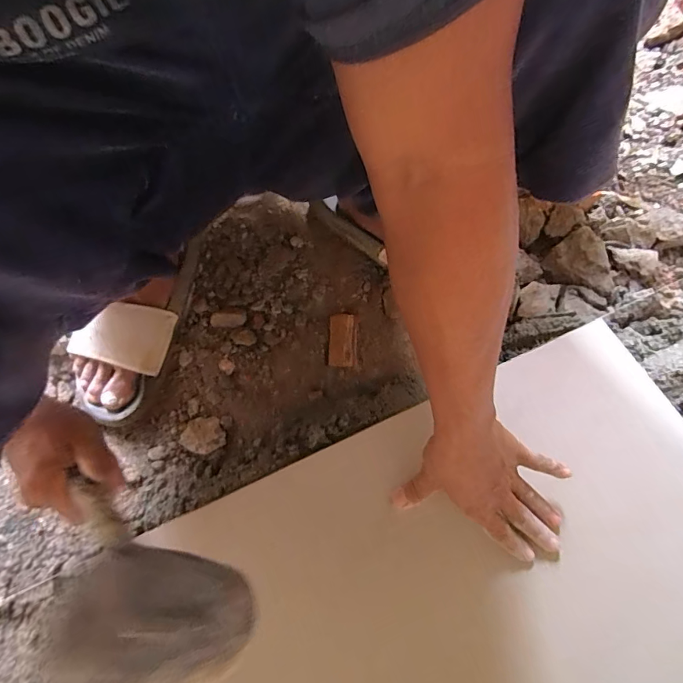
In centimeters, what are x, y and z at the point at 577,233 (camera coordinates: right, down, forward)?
(31.5, -14.4, 56.1)

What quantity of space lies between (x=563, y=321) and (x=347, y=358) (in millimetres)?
261

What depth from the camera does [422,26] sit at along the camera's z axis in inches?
6.04

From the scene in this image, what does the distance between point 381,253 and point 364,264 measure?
2.6 centimetres

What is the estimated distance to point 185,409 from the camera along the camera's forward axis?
0.495 meters

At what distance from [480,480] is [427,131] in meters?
0.271

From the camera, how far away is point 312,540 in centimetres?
50.4

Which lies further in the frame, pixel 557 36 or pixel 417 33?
pixel 557 36

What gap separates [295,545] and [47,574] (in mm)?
251

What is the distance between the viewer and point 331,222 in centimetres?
56.5

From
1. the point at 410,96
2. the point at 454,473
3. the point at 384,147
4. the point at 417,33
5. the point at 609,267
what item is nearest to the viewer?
the point at 417,33

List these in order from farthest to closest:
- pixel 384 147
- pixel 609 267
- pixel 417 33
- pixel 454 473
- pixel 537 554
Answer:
pixel 609 267, pixel 537 554, pixel 454 473, pixel 384 147, pixel 417 33

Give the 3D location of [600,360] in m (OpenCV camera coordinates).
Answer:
(0.287, 0.022, 0.466)

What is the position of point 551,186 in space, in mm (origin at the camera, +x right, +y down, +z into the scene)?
(120, -89, 240)

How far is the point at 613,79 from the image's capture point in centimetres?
19.8

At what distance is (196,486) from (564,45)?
18.58 inches

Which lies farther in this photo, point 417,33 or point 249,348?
point 249,348

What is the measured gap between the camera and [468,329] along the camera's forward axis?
24.6cm

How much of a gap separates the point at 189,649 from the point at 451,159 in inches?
9.86

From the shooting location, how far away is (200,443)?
0.469m

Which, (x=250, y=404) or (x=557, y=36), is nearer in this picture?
(x=557, y=36)

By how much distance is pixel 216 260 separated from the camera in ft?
1.855

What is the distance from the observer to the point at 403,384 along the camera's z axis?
18.82 inches
